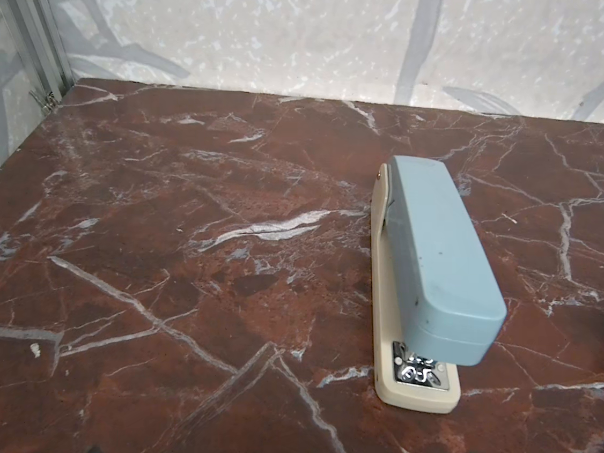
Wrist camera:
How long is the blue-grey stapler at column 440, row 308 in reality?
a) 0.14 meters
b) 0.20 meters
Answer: a) 0.14 meters
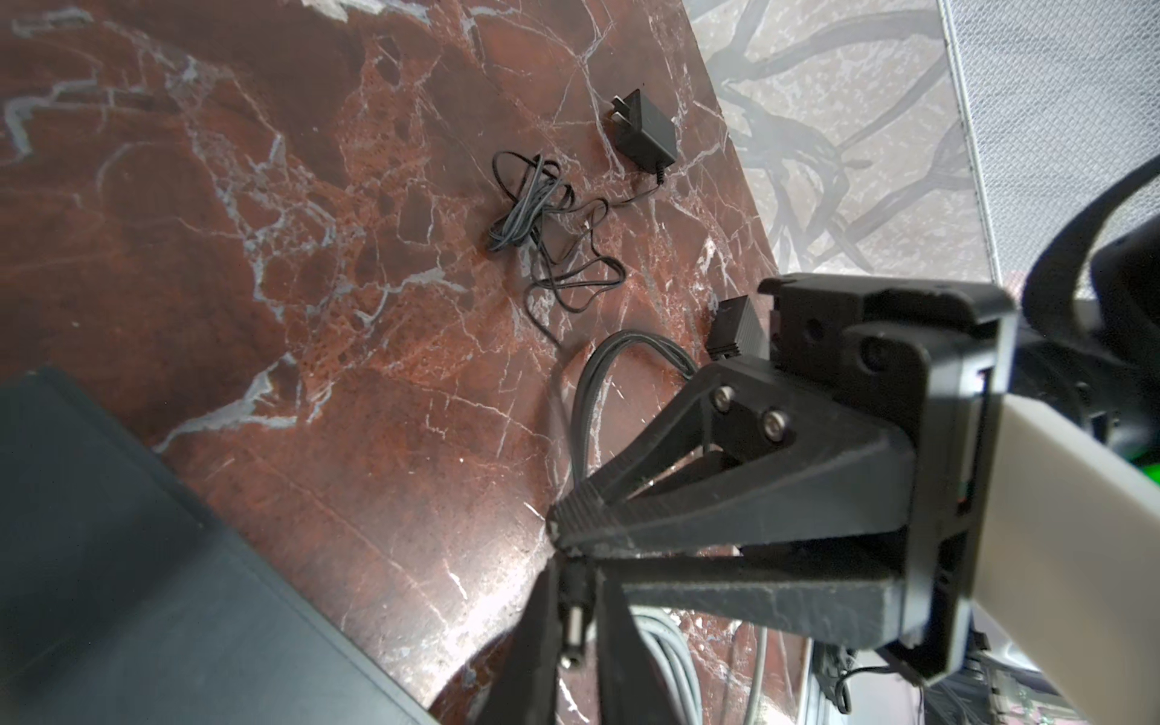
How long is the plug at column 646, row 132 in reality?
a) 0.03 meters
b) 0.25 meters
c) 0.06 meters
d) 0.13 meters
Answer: c) 0.06 meters
